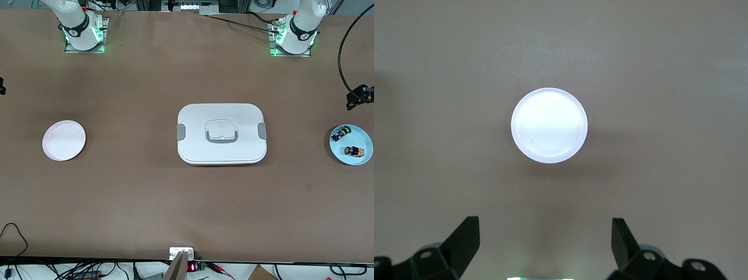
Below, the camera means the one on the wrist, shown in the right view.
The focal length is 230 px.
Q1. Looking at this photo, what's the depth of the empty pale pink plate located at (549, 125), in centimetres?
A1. The estimated depth of the empty pale pink plate located at (549, 125) from the camera is 55 cm.

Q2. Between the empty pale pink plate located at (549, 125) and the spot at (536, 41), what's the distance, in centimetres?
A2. The distance of the empty pale pink plate located at (549, 125) from the spot at (536, 41) is about 20 cm.

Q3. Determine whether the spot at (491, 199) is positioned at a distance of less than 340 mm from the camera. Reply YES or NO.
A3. NO

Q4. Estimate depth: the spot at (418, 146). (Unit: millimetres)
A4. The spot at (418, 146) is at a depth of 563 mm.

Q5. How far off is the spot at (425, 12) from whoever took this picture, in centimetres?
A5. From the viewpoint of this photo, the spot at (425, 12) is 50 cm away.

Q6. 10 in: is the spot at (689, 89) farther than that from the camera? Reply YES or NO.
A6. YES

